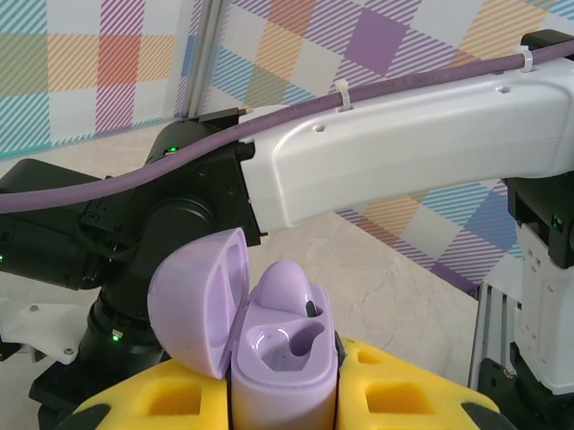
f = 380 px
Prompt: Distance of the open case at <277, 373> from the lens?
Response: approximately 0.065 m

Prompt: I need to know: is pixel <248, 100> nearer the camera than pixel <308, 212> is?
Response: no

Prompt: Which of pixel <145, 101> or pixel <33, 370> is the shorter distance from the camera?
Response: pixel <33, 370>

Prompt: Quick sanity check: pixel <125, 125> more than 0.4 m out from the camera?
Response: yes

Prompt: Estimate the camera's range to pixel <91, 85>.
Response: approximately 0.642 m

Prompt: Distance of pixel <335, 37> from camera < 0.5 m?
Response: no

Prompt: How far from pixel <145, 101> is the open case at <277, 373>?
Response: approximately 0.809 m

